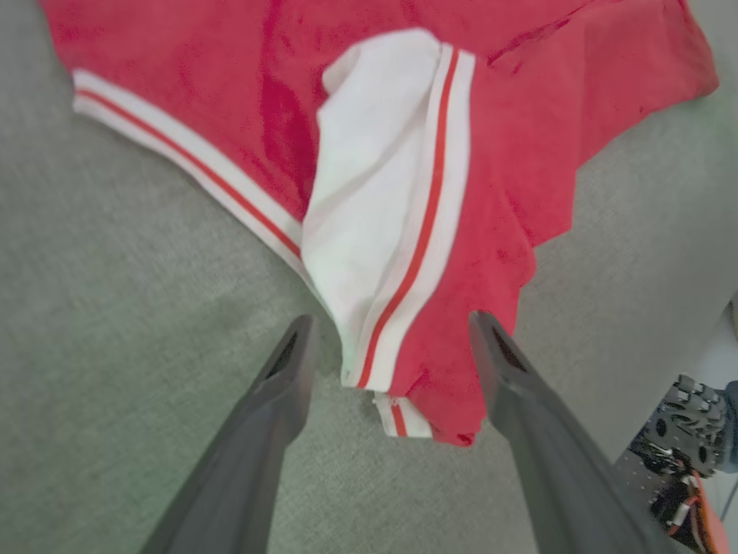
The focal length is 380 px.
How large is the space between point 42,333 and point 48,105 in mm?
83

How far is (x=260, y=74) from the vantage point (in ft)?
0.513

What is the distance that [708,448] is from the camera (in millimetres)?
480

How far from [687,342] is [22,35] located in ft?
1.289

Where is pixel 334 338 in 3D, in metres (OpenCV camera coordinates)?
(-0.014, 0.025, 0.155)

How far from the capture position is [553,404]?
7.0 centimetres

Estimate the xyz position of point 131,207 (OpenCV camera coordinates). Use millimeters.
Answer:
(-85, -25, 142)

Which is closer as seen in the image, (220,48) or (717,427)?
(220,48)

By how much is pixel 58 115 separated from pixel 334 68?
10.4 centimetres

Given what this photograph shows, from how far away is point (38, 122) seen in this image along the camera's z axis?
5.47 inches

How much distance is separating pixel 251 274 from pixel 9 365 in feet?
0.260

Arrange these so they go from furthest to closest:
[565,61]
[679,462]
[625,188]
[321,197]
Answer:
[679,462] > [625,188] > [565,61] > [321,197]

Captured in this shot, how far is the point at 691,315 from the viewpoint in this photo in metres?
0.249

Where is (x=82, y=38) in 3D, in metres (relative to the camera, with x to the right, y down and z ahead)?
(-0.106, -0.088, 0.142)

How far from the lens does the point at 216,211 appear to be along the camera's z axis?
0.149m

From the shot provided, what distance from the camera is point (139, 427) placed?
133mm

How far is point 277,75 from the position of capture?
6.20 inches

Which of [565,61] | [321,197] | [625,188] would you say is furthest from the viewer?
[625,188]

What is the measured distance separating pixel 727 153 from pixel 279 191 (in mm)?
365

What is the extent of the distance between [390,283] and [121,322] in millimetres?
93

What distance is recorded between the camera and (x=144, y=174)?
14.5cm

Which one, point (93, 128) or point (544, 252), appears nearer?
point (93, 128)
